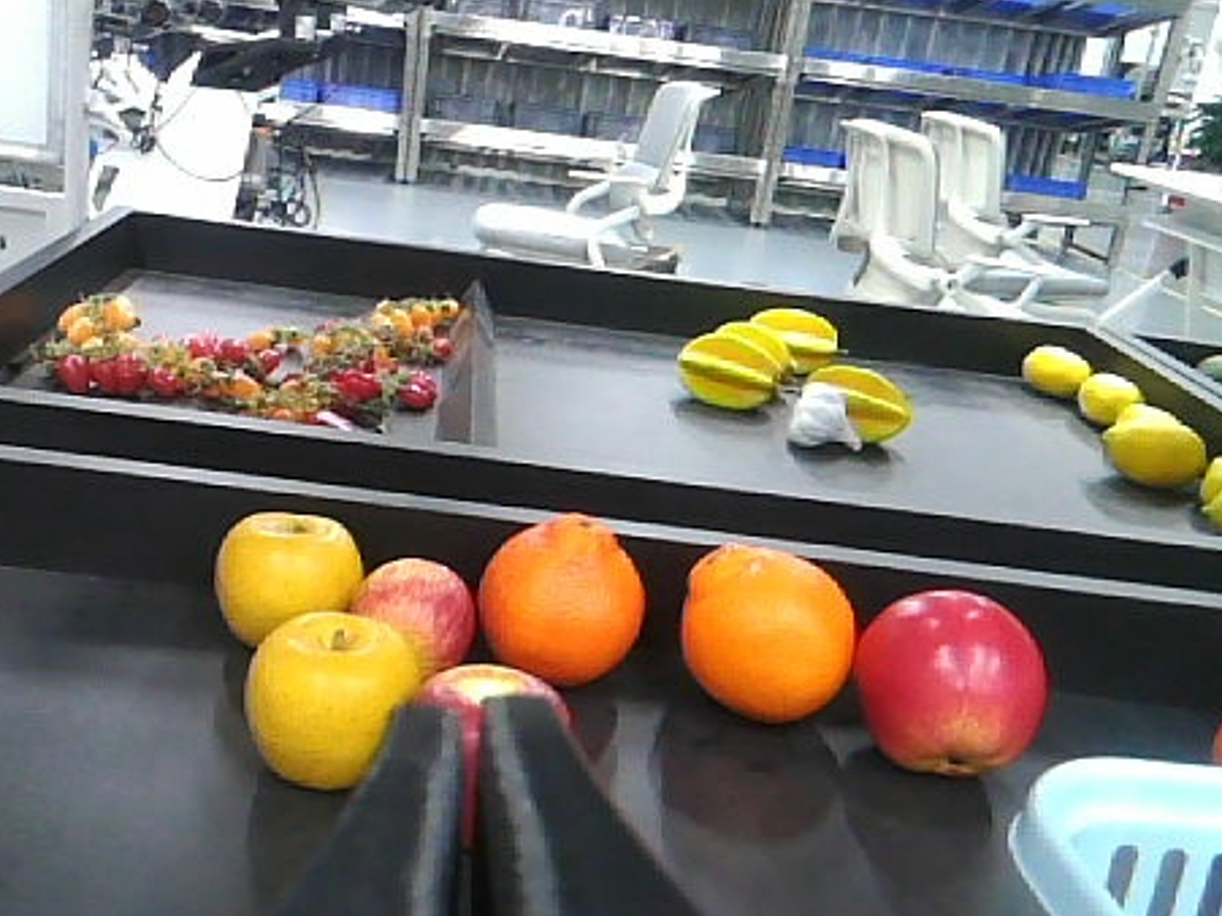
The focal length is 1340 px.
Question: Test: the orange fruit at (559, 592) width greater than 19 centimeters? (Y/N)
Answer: N

